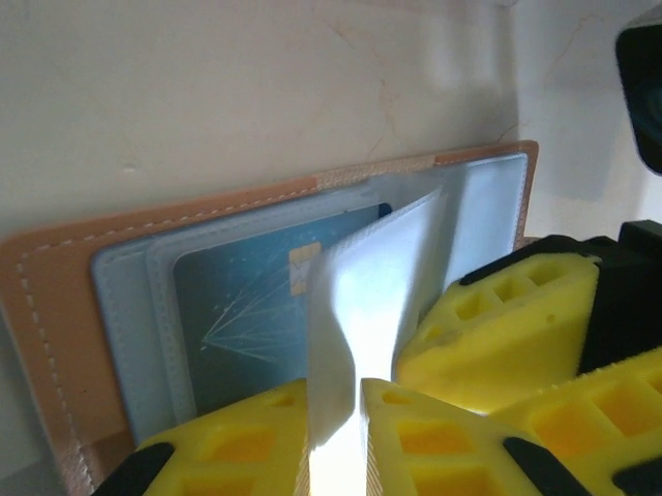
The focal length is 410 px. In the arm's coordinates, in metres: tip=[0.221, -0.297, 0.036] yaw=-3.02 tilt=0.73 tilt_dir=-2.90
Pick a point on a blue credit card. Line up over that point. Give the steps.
Blue credit card: pixel (248, 321)
Going straight down, the gripper lands at: (321, 385)
Gap right in the picture: about -0.014 m
Gap up in the picture: about 0.022 m
Picture right, in the arm's axes = (cos(yaw), sin(yaw)) = (cos(-3.02), sin(-3.02)) = (-0.993, -0.121)
Picture up, in the arm's axes = (-sin(yaw), cos(yaw)) = (0.121, -0.993)
Move = gap right * picture right + gap up * picture up = -0.014 * (-0.993, -0.121) + 0.022 * (0.121, -0.993) = (0.017, -0.020) m
Target = tip + move = (0.221, -0.297) + (0.017, -0.020) = (0.238, -0.317) m
Distance to move = sqrt(0.017^2 + (-0.020)^2) = 0.026 m
Lined up already (within 0.02 m)? 0.026 >= 0.02, so no
